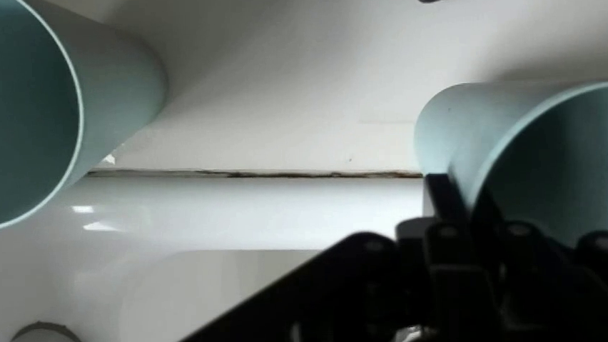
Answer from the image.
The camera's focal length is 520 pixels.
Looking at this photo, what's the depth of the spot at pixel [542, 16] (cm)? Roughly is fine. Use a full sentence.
The spot at pixel [542, 16] has a depth from the camera of 28 cm.
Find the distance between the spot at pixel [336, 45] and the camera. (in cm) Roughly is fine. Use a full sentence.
The distance from the camera to the spot at pixel [336, 45] is 29 cm.
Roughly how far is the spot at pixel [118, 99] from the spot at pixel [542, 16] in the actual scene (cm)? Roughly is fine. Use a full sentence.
The actual distance between the spot at pixel [118, 99] and the spot at pixel [542, 16] is close to 22 cm.
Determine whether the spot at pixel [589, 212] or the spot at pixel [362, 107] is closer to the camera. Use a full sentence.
Looking at the spot at pixel [589, 212] and the spot at pixel [362, 107], the camera sits closer to the spot at pixel [589, 212].
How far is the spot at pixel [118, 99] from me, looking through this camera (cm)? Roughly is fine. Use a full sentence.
The camera depth at the spot at pixel [118, 99] is 22 cm.
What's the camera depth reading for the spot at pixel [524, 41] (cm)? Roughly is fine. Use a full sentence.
The distance between the lens and the spot at pixel [524, 41] is 28 cm.
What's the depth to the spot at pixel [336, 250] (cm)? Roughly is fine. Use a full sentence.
The picture puts the spot at pixel [336, 250] at a depth of 12 cm.
